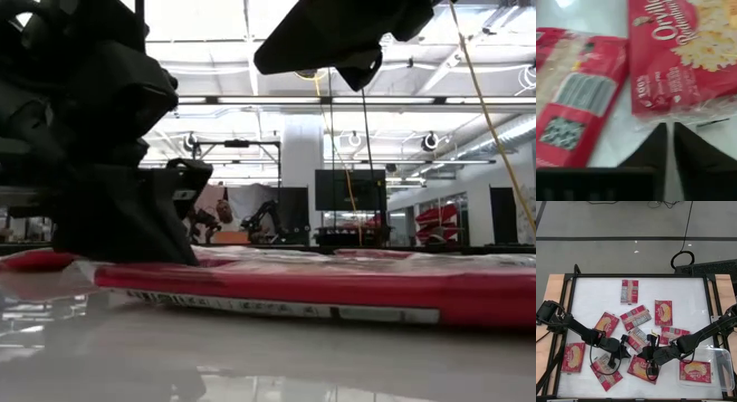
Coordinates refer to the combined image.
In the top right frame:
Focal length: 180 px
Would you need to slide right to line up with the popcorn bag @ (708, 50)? yes
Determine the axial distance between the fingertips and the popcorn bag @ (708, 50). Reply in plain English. The popcorn bag @ (708, 50) lies ahead of the gripper tips, along the gripper axis, by 2.7 centimetres.
